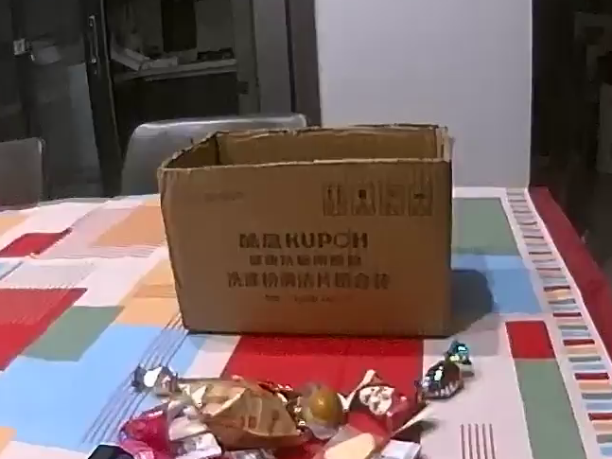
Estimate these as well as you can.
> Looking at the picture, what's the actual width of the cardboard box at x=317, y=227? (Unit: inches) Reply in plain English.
Measured across, the cardboard box at x=317, y=227 comes to 9.1 in.
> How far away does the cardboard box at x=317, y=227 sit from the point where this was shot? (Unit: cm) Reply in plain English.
Seen from the camera, the cardboard box at x=317, y=227 lies at a depth of 44.7 cm.
